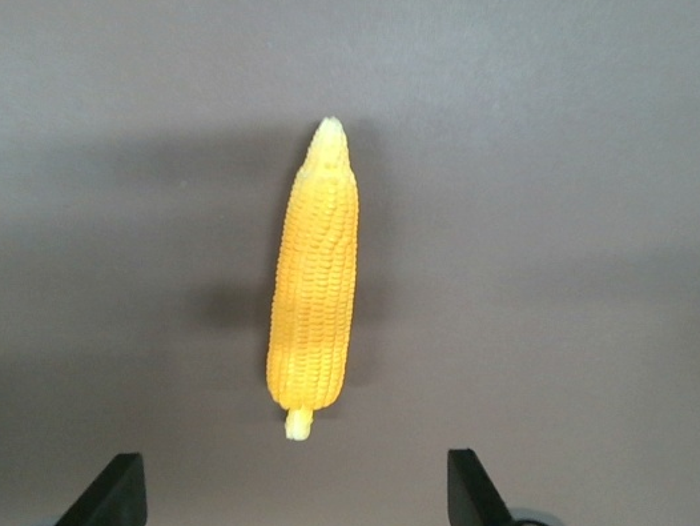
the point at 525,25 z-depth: 296 millimetres
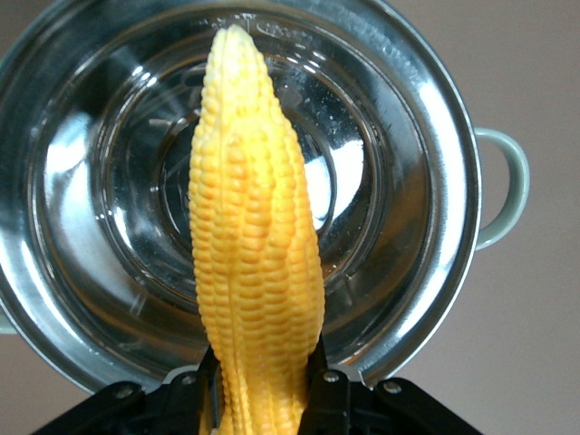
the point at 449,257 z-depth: 179 millimetres
